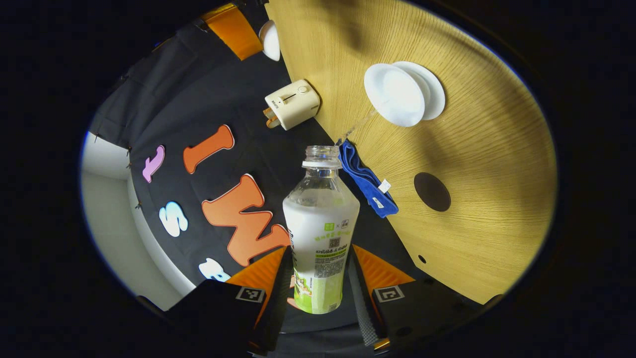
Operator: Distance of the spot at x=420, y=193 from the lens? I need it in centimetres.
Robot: Approx. 29.1 centimetres
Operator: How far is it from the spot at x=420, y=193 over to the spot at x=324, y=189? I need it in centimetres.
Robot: Approx. 29.4 centimetres
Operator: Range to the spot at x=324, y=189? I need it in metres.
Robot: Approx. 0.095 metres
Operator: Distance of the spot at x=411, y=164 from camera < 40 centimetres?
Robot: Yes
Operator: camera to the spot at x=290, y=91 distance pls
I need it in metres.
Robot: Approx. 0.421 metres
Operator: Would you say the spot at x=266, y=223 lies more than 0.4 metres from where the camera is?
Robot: Yes
